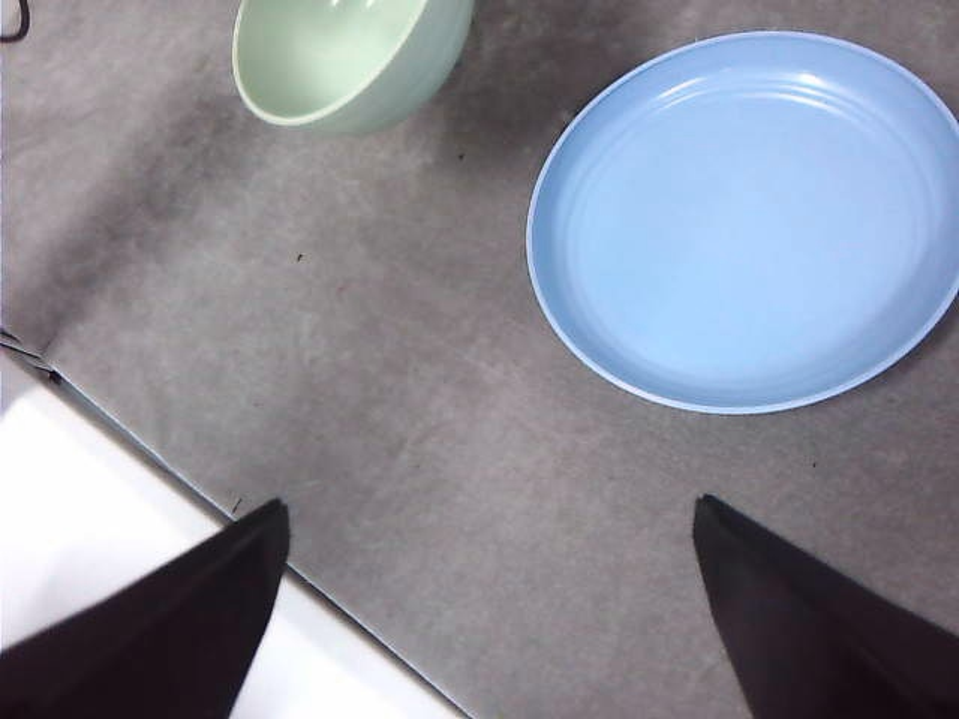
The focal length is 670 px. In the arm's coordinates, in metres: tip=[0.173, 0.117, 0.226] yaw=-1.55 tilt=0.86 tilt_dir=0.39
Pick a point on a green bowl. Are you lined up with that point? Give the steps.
Green bowl: at (348, 62)
Spot straight below the gripper: (667, 602)
Error right in the picture: about -0.138 m
Error up in the picture: about 0.284 m
Picture right, in the arm's axes = (cos(yaw), sin(yaw)) = (cos(-1.55), sin(-1.55)) = (0.021, -1.000)
Picture up, in the arm's axes = (-sin(yaw), cos(yaw)) = (1.000, 0.021)
Move = error right * picture right + error up * picture up = -0.138 * (0.021, -1.000) + 0.284 * (1.000, 0.021) = (0.281, 0.144) m
Target = tip + move = (0.173, 0.117) + (0.281, 0.144) = (0.454, 0.261) m
Distance to move = sqrt(0.281^2 + 0.144^2) = 0.316 m
Lined up (within 0.02 m)? 0.316 >= 0.02, so no
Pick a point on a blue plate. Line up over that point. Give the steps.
Blue plate: at (749, 217)
Spot straight below the gripper: (667, 602)
Error right in the picture: about 0.059 m
Error up in the picture: about 0.180 m
Picture right, in the arm's axes = (cos(yaw), sin(yaw)) = (cos(-1.55), sin(-1.55)) = (0.021, -1.000)
Picture up, in the arm's axes = (-sin(yaw), cos(yaw)) = (1.000, 0.021)
Move = error right * picture right + error up * picture up = 0.059 * (0.021, -1.000) + 0.180 * (1.000, 0.021) = (0.181, -0.055) m
Target = tip + move = (0.173, 0.117) + (0.181, -0.055) = (0.354, 0.062) m
Distance to move = sqrt(0.181^2 + (-0.055)^2) = 0.189 m
Lined up already (within 0.02 m)? 0.189 >= 0.02, so no
